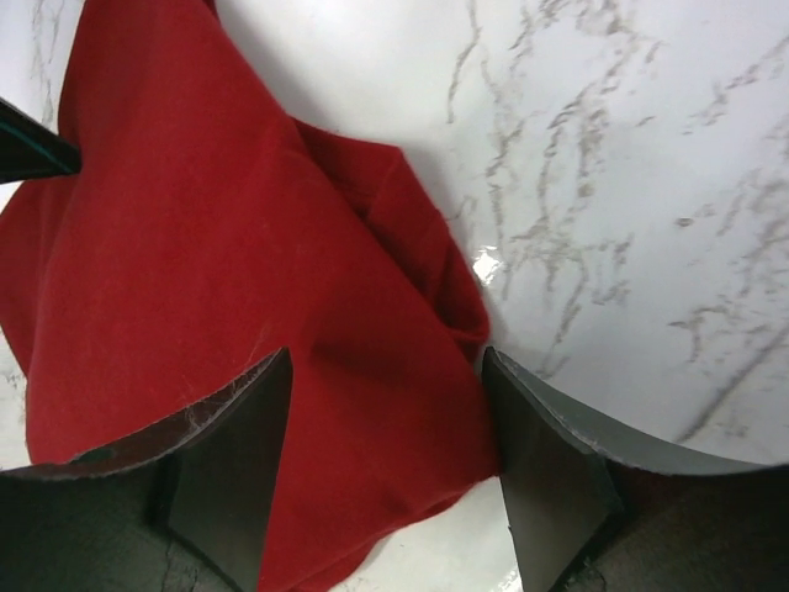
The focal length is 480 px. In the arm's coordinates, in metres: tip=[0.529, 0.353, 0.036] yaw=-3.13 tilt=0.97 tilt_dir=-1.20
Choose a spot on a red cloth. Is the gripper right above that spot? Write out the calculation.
Red cloth: pixel (223, 233)
Where the gripper would land: (388, 363)
Error right in the image ≈ -0.067 m
Error up in the image ≈ 0.045 m
Image right, in the arm's axes = (cos(yaw), sin(yaw)) = (cos(-3.13), sin(-3.13)) = (-1.000, -0.012)
Image up, in the arm's axes = (-sin(yaw), cos(yaw)) = (0.012, -1.000)
Move = error right · image right + error up · image up = -0.067 · (-1.000, -0.012) + 0.045 · (0.012, -1.000) = (0.068, -0.044) m
Target = tip + move = (0.529, 0.353) + (0.068, -0.044) = (0.597, 0.309) m
Distance to move = √(0.068² + (-0.044)²) = 0.081 m
Lined up (within 0.02 m)? 0.081 ≥ 0.02, so no
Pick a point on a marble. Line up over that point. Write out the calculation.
Marble: pixel (596, 144)
Where the gripper would land: (388, 363)
Error right in the image ≈ 0.060 m
Error up in the image ≈ 0.063 m
Image right, in the arm's axes = (cos(yaw), sin(yaw)) = (cos(-3.13), sin(-3.13)) = (-1.000, -0.012)
Image up, in the arm's axes = (-sin(yaw), cos(yaw)) = (0.012, -1.000)
Move = error right · image right + error up · image up = 0.060 · (-1.000, -0.012) + 0.063 · (0.012, -1.000) = (-0.059, -0.064) m
Target = tip + move = (0.529, 0.353) + (-0.059, -0.064) = (0.470, 0.289) m
Distance to move = √((-0.059)² + (-0.064)²) = 0.087 m
Already lined up (within 0.02 m)? 0.087 ≥ 0.02, so no
